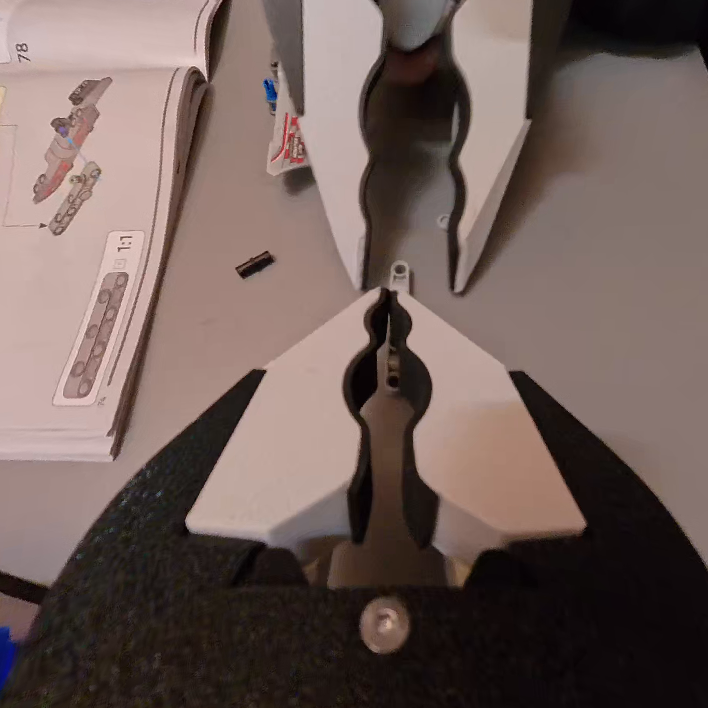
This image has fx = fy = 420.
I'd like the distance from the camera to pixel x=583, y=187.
182 mm from the camera.
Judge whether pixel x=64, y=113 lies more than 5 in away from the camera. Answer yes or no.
yes
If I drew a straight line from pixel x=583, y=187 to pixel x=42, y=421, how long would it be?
Straight line: 244 mm.
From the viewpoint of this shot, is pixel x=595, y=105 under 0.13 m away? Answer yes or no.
no
